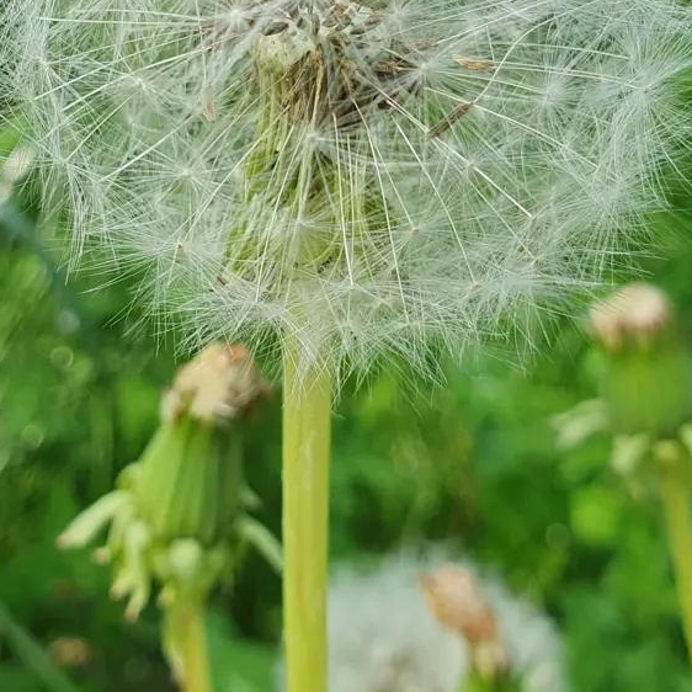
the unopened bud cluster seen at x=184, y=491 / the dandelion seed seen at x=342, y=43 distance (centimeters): 3.9
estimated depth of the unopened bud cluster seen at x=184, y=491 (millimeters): 146
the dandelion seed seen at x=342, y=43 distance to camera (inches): 5.1
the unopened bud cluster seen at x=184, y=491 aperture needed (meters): 0.013
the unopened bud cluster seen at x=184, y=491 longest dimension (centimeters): 2.2
